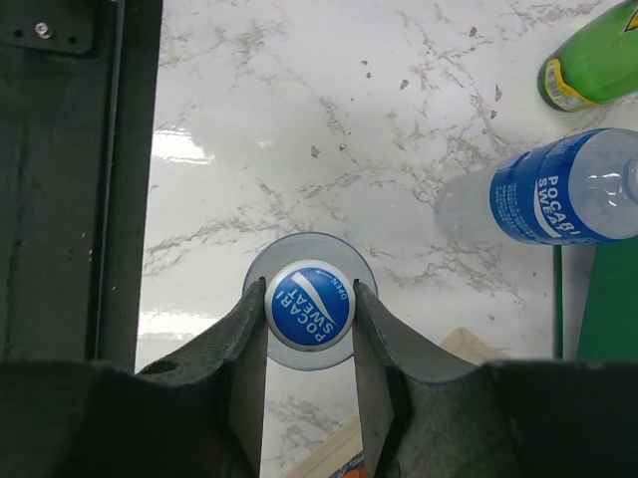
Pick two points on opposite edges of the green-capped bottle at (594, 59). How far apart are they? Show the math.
Actual span ≈ 6.3 cm
Opposite edges: (580, 30), (614, 98)
Apparent span = sqrt((614 - 580)^2 + (98 - 30)^2) = 76 px
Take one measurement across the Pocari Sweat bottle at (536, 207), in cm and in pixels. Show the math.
Actual span ≈ 5.7 cm
Opposite edges: (535, 149), (538, 243)
Apparent span = sqrt((538 - 535)^2 + (243 - 149)^2) = 94 px
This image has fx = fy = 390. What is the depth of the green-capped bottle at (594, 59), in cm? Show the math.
Depth = focal length * actual span / apparent span = 390 * 6.3 / 76 = 32.3 cm
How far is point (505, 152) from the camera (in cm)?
36.5
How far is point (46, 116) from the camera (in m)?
0.32
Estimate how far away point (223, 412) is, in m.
0.07
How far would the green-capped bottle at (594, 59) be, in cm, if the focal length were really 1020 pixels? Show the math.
Depth = focal length * actual span / apparent span = 1020 * 6.3 / 76 = 84.6 cm
